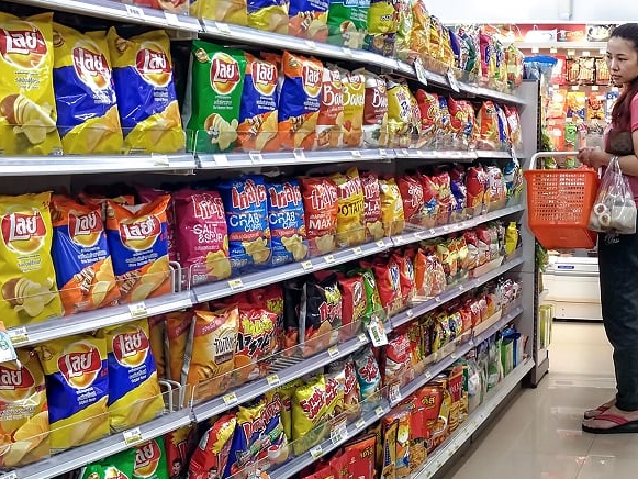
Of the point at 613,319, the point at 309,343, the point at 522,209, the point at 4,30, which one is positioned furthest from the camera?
the point at 522,209

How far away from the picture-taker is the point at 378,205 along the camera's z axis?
12.1 feet

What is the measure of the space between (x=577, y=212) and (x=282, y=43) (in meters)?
2.25

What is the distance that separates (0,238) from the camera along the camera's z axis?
2078 millimetres

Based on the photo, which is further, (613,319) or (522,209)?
(522,209)

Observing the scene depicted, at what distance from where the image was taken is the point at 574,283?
28.6 feet

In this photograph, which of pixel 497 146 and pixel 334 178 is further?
pixel 497 146

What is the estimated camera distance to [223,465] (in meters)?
2.70

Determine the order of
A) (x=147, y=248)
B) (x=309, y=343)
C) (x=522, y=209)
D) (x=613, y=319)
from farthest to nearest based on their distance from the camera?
(x=522, y=209) > (x=613, y=319) > (x=309, y=343) > (x=147, y=248)

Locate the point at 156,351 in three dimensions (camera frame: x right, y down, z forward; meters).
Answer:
(-0.44, 0.30, 2.64)

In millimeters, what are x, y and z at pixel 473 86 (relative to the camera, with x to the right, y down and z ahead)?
(786, -777, 4918)

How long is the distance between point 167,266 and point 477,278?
2765mm

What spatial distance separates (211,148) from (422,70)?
165 cm

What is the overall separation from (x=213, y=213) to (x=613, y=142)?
108 inches

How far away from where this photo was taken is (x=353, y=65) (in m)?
3.88

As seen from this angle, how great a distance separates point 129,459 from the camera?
2.38m

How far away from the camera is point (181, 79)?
2797 millimetres

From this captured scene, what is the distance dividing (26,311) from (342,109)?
4.87 ft

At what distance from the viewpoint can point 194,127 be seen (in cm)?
262

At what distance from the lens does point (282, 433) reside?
3.00 metres

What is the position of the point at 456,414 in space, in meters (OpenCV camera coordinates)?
(0.64, 0.82, 4.49)

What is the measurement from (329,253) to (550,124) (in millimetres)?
6242

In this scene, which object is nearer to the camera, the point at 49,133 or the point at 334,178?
the point at 49,133
